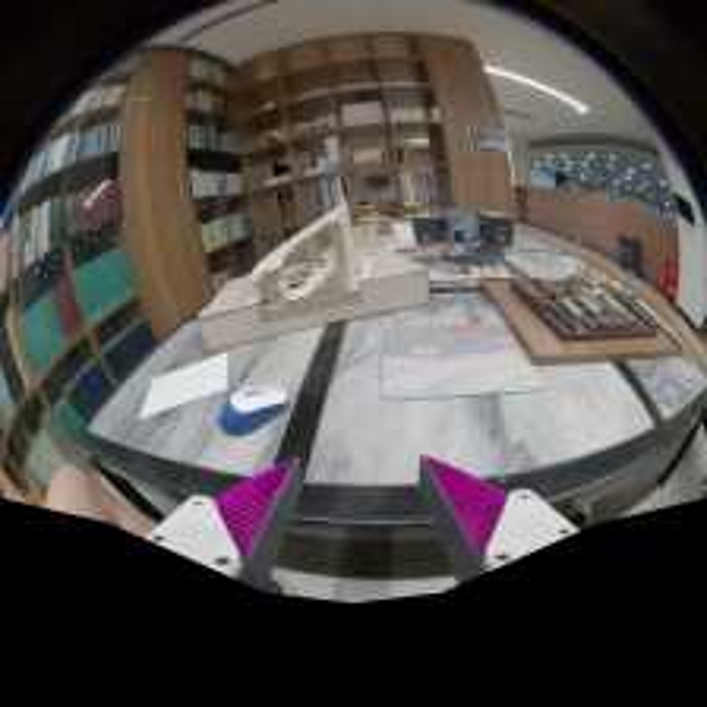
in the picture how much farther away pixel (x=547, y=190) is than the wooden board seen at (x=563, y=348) 4198 mm
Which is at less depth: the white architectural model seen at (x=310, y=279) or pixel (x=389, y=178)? the white architectural model seen at (x=310, y=279)
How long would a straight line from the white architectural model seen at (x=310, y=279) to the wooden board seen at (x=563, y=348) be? 564 mm
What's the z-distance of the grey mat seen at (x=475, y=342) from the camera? 478 mm
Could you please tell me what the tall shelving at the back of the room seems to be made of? Wood
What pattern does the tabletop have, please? Grey and white marble-like veining
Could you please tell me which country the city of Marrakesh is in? Morocco
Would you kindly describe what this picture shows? A gripper with two magenta-ridged fingers faces a table holding a blue and white computer mouse, a mouse pad, a white card and architectural models, with tall bookshelves behind.
